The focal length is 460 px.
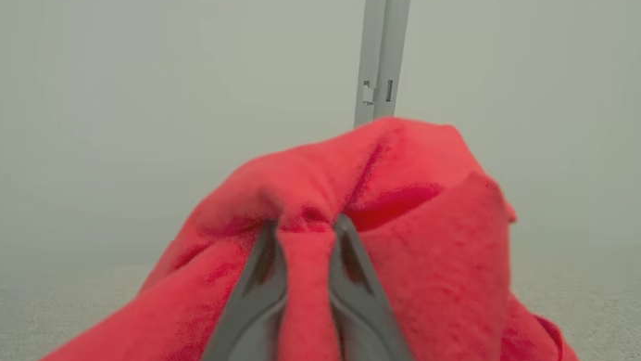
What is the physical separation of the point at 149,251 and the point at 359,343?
0.741 meters

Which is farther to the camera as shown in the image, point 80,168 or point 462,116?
point 462,116

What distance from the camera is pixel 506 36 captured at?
0.746 metres

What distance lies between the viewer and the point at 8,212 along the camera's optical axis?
674mm

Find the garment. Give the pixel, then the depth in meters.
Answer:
(441, 254), 0.095 meters

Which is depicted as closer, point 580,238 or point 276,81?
point 276,81

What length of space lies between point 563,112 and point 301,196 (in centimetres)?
84.9

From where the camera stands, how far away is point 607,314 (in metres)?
0.415

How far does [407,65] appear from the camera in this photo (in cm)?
73.3

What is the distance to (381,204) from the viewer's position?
0.104m

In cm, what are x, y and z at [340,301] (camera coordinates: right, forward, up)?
(0.4, 7.8, -2.1)

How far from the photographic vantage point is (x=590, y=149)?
857 mm

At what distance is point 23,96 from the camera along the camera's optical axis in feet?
2.037

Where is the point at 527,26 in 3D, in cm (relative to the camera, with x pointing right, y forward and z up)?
(32.7, 74.6, 24.3)

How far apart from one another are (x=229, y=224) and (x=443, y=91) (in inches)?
28.05

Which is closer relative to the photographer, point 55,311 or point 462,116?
point 55,311

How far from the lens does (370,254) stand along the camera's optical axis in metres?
0.097

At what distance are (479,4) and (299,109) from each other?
1.043 ft
